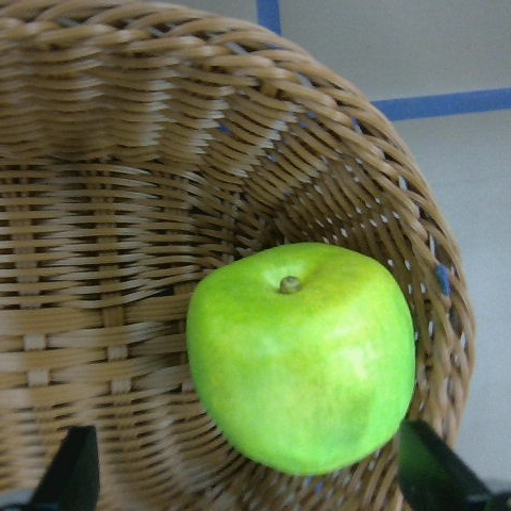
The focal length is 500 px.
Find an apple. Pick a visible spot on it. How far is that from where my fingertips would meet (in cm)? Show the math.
Where the fingertips would meet: pixel (245, 433), depth ≈ 16.0 cm
Apple: pixel (303, 356), depth ≈ 15.1 cm
Ahead = object depth - fingertip depth = 15.1 - 16.0 = -0.9 cm
Right of the fingertips ≈ 1.7 cm
Down from the fingertips ≈ -2.7 cm
Distance = √(ahead² + right² + down²) = √((-0.9)² + 1.7² + (-2.7)²) = 3.3 cm
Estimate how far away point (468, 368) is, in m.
0.179
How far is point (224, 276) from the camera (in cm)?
17.8
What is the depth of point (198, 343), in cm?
16.9
